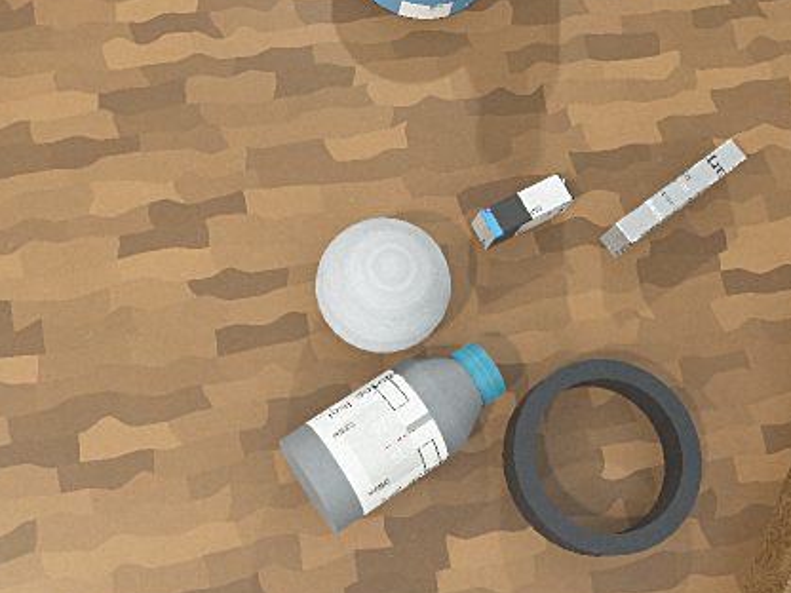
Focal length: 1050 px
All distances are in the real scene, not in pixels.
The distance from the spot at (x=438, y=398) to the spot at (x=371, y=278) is 6.4cm.
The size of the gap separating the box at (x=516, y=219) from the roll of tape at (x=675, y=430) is 7.5cm.
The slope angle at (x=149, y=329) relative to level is 0 degrees.
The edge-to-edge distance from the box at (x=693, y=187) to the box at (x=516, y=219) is 2.5cm.
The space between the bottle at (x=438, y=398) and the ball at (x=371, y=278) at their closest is 0.5cm.
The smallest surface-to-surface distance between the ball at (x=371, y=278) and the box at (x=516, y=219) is 3.5cm.
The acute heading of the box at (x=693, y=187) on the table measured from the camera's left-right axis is 37 degrees.
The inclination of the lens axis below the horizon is 73 degrees.
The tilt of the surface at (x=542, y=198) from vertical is 89 degrees.
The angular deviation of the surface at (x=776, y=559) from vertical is 0 degrees.
